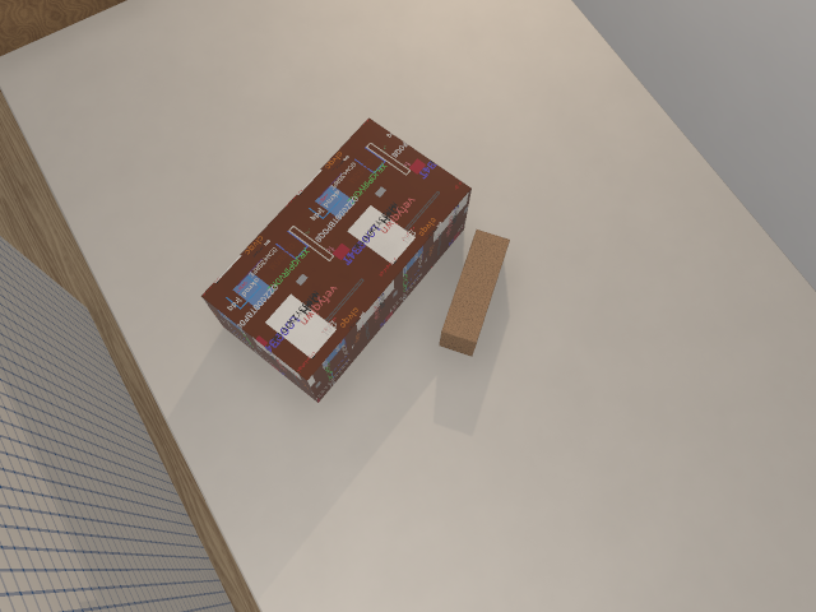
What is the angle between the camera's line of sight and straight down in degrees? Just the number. 20
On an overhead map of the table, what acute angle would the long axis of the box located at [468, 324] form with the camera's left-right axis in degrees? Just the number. 71
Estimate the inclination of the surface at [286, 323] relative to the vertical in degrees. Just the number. 90
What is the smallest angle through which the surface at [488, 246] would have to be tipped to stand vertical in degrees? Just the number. 90
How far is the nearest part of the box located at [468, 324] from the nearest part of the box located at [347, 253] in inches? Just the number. 0.8
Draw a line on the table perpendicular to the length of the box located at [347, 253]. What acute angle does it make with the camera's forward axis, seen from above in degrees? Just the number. 52
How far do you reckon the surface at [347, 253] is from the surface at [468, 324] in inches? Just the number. 5.6
